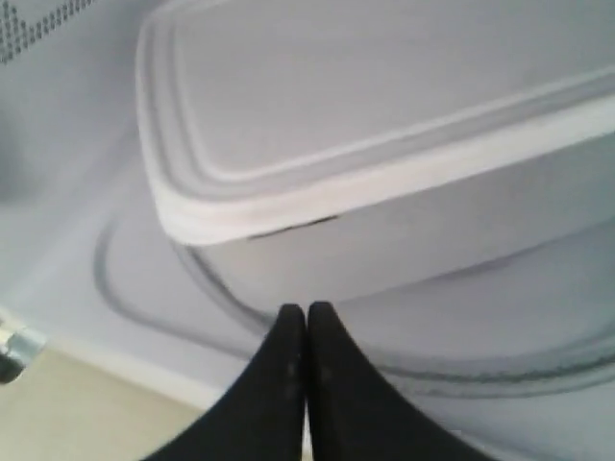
The white plastic container at (383, 124) has a depth from the camera of eleven centimetres.
Point (427, 181) sits ten centimetres from the camera.
Of the two, point (485, 357) and point (268, 146), the farther is point (485, 357).
Seen from the camera, point (468, 146) lies at a depth of ten centimetres.
